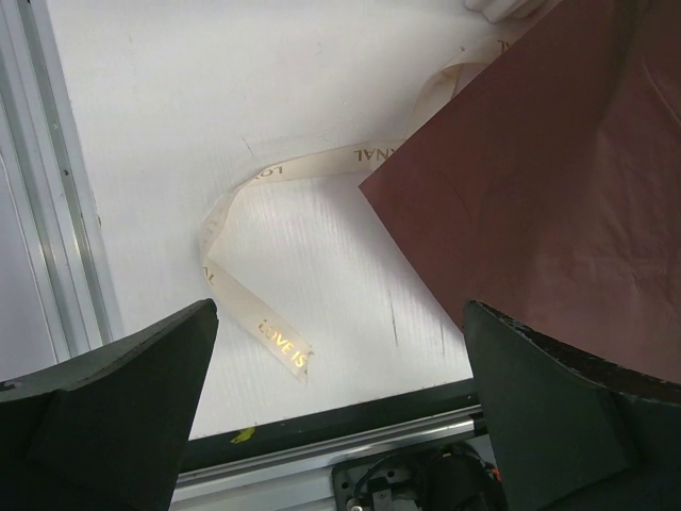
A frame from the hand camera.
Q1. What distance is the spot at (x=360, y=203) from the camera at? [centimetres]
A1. 32.5cm

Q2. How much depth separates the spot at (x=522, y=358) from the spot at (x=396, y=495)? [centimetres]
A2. 26.2cm

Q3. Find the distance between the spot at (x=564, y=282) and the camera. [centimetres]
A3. 34.2cm

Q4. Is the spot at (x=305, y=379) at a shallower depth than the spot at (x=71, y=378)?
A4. No

